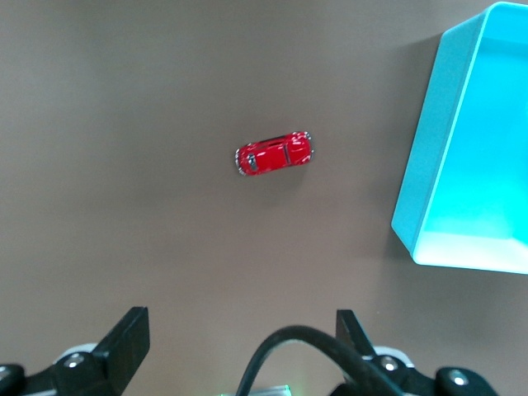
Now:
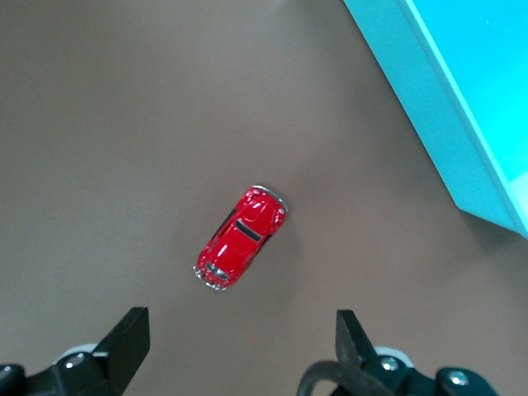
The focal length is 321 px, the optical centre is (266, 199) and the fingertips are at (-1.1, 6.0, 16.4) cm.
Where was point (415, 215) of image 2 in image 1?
[368, 214]
